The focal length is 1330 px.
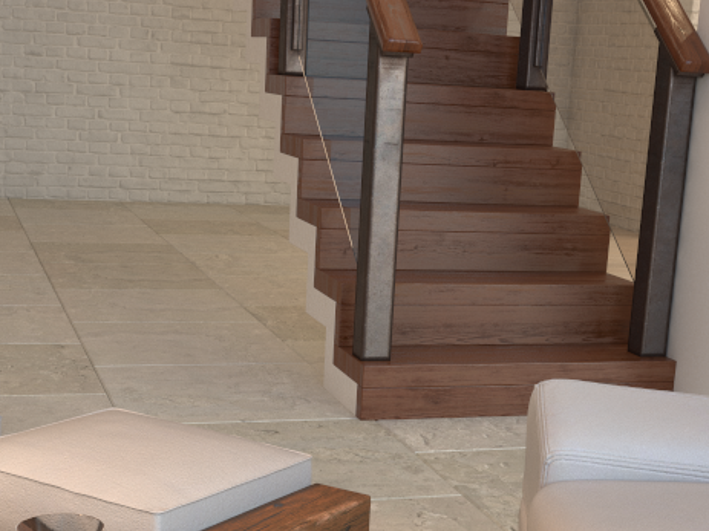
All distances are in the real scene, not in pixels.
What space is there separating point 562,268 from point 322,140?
892mm

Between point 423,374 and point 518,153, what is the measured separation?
1108 mm

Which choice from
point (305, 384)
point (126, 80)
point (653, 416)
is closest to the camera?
point (653, 416)

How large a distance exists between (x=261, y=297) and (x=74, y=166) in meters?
3.59

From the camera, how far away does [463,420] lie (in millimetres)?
3801

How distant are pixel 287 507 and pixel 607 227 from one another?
2.76 metres

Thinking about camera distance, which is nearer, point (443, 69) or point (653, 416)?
point (653, 416)

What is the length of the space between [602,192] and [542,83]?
0.68 metres

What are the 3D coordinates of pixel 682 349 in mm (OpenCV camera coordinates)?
(990, 254, 3984)

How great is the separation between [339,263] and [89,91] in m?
5.02

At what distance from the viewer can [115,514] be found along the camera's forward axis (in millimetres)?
1735

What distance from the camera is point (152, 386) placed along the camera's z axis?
4.01 m

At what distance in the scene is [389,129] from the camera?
3.69m

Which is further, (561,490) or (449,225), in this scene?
(449,225)

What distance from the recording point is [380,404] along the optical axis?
12.3ft

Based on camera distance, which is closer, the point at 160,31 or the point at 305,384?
the point at 305,384

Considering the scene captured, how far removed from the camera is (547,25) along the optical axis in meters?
4.80

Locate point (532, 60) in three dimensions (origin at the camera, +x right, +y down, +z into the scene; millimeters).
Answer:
(641, -731, 4869)

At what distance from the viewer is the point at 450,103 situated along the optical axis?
473 centimetres

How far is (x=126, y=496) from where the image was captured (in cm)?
174

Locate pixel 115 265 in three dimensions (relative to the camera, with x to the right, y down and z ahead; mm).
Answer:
(-1099, 8, 6256)

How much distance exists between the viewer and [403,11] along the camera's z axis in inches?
144

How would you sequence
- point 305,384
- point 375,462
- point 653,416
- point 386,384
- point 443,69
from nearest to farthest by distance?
point 653,416 → point 375,462 → point 386,384 → point 305,384 → point 443,69
